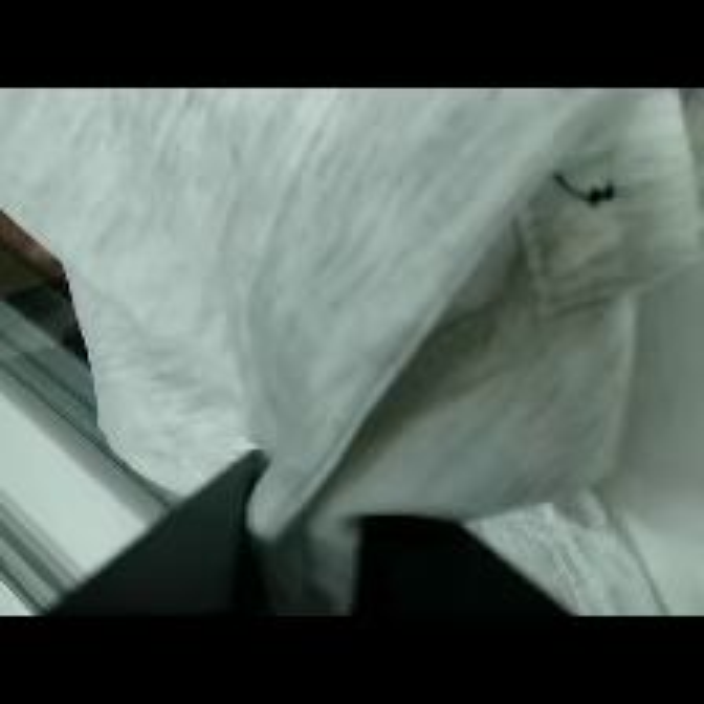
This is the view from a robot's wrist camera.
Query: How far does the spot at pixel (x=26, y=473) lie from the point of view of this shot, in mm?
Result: Depth: 398 millimetres.
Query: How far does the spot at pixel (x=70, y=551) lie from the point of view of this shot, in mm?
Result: Depth: 390 millimetres.
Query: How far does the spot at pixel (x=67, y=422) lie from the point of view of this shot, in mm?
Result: Depth: 356 millimetres.
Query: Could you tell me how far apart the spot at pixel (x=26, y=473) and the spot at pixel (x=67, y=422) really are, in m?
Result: Best guess: 0.062 metres.
